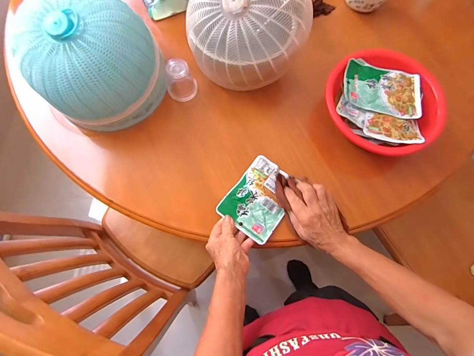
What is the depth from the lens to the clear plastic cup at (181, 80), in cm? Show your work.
Edge pixels: (181, 59), (181, 102)
Real size across the line of sight: about 9.4 cm
Size in pixels = 102 - 59 = 43 px
Focal length: about 280 px
Depth = focal length * real size / size in pixels = 280 * 9.4 / 43 = 61.2 cm
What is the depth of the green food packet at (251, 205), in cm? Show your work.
Edge pixels: (282, 170), (238, 230)
Real size across the line of sight: about 14.4 cm
Size in pixels = sqrt((282 - 238)^2 + (230 - 170)^2) = 74 px
Depth = focal length * real size / size in pixels = 280 * 14.4 / 74 = 54.5 cm
